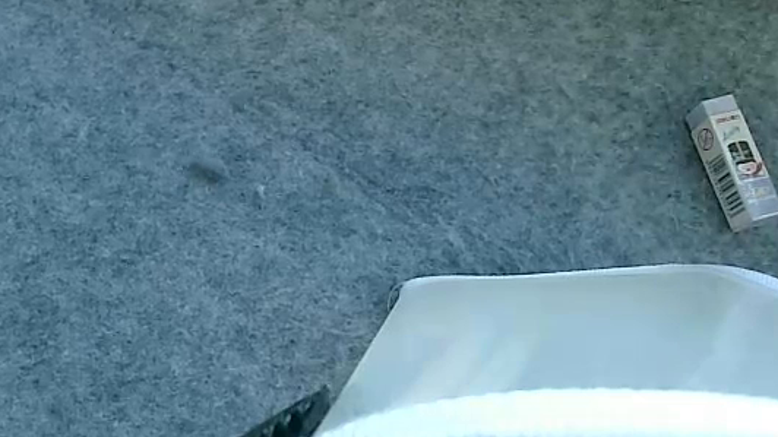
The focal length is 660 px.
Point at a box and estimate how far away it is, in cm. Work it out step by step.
Position in the image: (733, 164)
Endpoints: (707, 100), (758, 221)
Apparent span = sqrt((758 - 707)^2 + (221 - 100)^2) = 131 px
Physical span: about 5.8 cm
Distance = focal length * physical span / apparent span = 660 * 5.8 / 131 = 29.2 cm
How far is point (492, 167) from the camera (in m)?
0.30
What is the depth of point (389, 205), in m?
0.29
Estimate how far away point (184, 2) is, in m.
0.32
